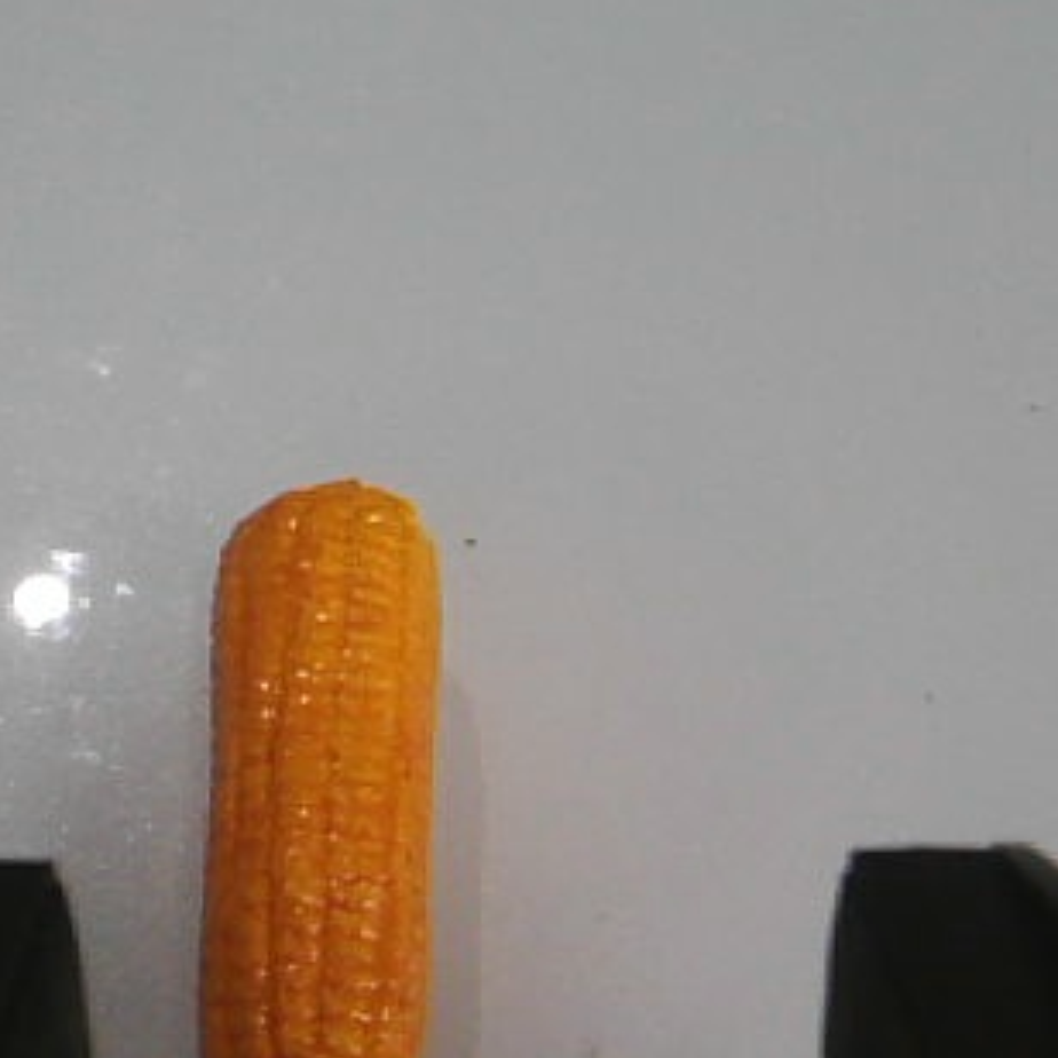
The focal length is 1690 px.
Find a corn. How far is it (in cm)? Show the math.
Location: (314, 977)
Endpoints: (207, 857), (427, 863)
Size in pixels = √((427 − 207)² + (863 − 857)²) = 220 px
True size ≈ 3.8 cm
Depth = focal length × true size ÷ size in pixels = 1690 × 3.8 ÷ 220 = 29.2 cm
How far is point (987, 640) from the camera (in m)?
0.356
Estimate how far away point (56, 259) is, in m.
0.409
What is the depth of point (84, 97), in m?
0.440
